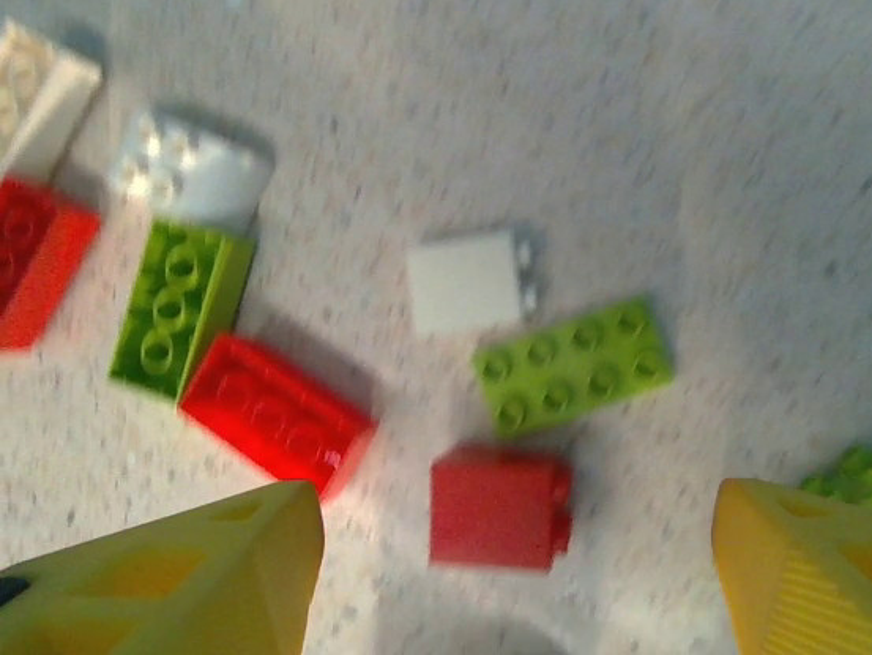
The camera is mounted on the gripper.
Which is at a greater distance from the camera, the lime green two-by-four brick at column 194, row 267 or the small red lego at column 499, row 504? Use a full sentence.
Of the lime green two-by-four brick at column 194, row 267 and the small red lego at column 499, row 504, the camera is farther from the lime green two-by-four brick.
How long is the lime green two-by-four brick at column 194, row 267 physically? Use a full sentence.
The estimate for the length of the lime green two-by-four brick at column 194, row 267 is 6.3cm.
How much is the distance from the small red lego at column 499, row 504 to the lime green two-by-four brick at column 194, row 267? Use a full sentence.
The distance from the small red lego at column 499, row 504 to the lime green two-by-four brick at column 194, row 267 is 13.8cm.
